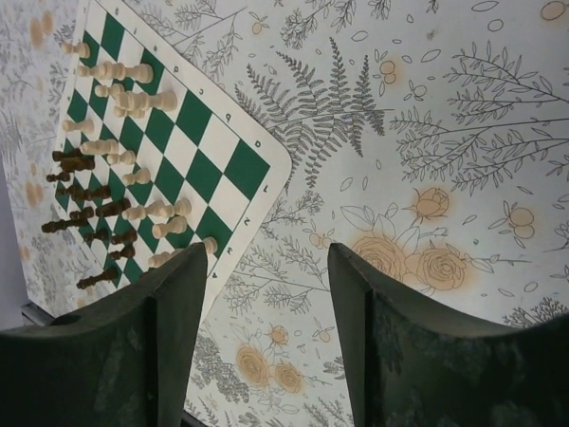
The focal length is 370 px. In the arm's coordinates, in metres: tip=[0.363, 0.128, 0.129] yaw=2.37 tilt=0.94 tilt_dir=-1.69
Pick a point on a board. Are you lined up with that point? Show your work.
Board: at (205, 152)
Where the gripper would land if lowered straight down: (381, 209)
Offset right in the image ≈ -0.161 m
Offset up in the image ≈ 0.033 m
Image right, in the arm's axes = (cos(yaw), sin(yaw)) = (cos(2.37), sin(2.37)) = (-0.717, 0.697)
Image up, in the arm's axes = (-sin(yaw), cos(yaw)) = (-0.697, -0.717)
Move = offset right × image right + offset up × image up = -0.161 × (-0.717, 0.697) + 0.033 × (-0.697, -0.717) = (0.092, -0.136) m
New position = tip + move = (0.363, 0.128) + (0.092, -0.136) = (0.455, -0.008) m
Distance to move = √(0.092² + (-0.136)²) = 0.164 m
Lined up (within 0.02 m)? 0.164 ≥ 0.02, so no
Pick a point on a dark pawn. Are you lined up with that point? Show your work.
Dark pawn: at (110, 274)
Where the gripper would land if lowered straight down: (381, 209)
Offset right in the image ≈ -0.350 m
Offset up in the image ≈ -0.125 m
Image right, in the arm's axes = (cos(yaw), sin(yaw)) = (cos(2.37), sin(2.37)) = (-0.717, 0.697)
Image up, in the arm's axes = (-sin(yaw), cos(yaw)) = (-0.697, -0.717)
Move = offset right × image right + offset up × image up = -0.350 × (-0.717, 0.697) + (-0.125) × (-0.697, -0.717) = (0.338, -0.154) m
New position = tip + move = (0.363, 0.128) + (0.338, -0.154) = (0.701, -0.026) m
Distance to move = √(0.338² + (-0.154)²) = 0.371 m
Lined up (within 0.02 m)? 0.371 ≥ 0.02, so no
